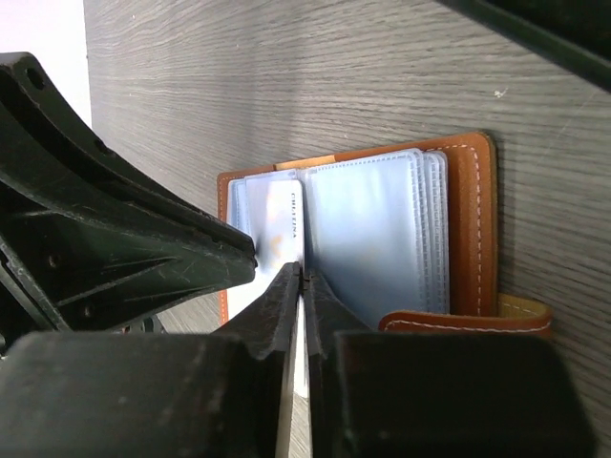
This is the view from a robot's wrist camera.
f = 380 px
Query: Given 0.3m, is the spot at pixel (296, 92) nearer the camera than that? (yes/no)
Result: yes
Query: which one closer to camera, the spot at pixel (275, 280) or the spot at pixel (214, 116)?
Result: the spot at pixel (275, 280)
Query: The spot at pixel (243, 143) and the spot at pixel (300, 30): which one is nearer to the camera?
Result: the spot at pixel (300, 30)
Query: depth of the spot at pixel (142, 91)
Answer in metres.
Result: 0.344m
